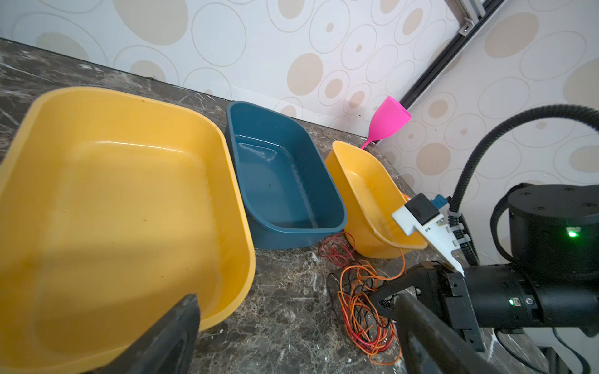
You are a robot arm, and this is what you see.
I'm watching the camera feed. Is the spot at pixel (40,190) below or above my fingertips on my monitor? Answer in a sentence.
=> The spot at pixel (40,190) appears above the fingertips in the frame.
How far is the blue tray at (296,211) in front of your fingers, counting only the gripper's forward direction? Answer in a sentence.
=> The gripper's remaining advance to be level with the blue tray at (296,211) is 23.6 centimetres.
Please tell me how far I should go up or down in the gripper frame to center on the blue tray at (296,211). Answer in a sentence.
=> The TCP, moving up or down in the gripper frame to center on the blue tray at (296,211), needs to go 10.4 centimetres down.
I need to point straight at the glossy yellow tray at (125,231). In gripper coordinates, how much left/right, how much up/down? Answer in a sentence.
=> The in-plane displacement from the gripper axis to the glossy yellow tray at (125,231) amounts to 16.8 centimetres to the left and 4.4 centimetres down.
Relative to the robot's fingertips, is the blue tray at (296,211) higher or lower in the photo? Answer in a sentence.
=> The blue tray at (296,211) is higher in the photo.
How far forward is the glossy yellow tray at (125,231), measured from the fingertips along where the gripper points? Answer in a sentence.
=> Along the gripper's pointing direction, the glossy yellow tray at (125,231) lies ahead of the fingertips by 10.9 centimetres.
